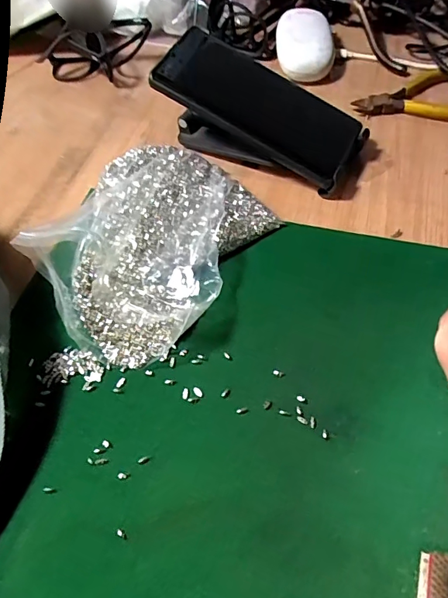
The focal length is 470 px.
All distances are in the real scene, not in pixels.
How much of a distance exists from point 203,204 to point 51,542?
9.23 inches

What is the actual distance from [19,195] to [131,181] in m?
0.125

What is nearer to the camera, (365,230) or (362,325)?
(362,325)

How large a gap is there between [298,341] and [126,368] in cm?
11.4

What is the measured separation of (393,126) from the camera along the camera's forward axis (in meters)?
0.410

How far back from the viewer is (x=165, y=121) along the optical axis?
44.6cm

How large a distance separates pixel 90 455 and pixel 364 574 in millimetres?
160

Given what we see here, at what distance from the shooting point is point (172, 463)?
267 mm

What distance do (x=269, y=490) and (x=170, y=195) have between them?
0.212 m

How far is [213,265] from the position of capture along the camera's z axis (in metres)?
0.323

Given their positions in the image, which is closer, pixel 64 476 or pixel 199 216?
pixel 64 476

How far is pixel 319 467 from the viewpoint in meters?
0.258

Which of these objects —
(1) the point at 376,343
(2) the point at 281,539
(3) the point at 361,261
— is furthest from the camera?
(3) the point at 361,261

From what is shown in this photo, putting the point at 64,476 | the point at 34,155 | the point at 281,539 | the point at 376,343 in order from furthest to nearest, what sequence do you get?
the point at 34,155 → the point at 376,343 → the point at 64,476 → the point at 281,539

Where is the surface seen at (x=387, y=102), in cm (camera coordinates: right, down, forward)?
(14.6, -17.6, 41.7)

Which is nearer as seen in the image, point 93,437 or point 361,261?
point 93,437

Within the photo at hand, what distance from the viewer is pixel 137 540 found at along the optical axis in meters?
0.247

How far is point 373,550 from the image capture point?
9.24 inches

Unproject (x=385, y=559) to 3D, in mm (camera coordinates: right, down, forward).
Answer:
(80, 130, 232)

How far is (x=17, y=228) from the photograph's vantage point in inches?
15.22

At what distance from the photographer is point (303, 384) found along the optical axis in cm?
28.6

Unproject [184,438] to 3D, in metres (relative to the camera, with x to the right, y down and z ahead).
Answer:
(-0.023, 0.082, 0.274)

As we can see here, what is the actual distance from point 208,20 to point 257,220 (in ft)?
0.932
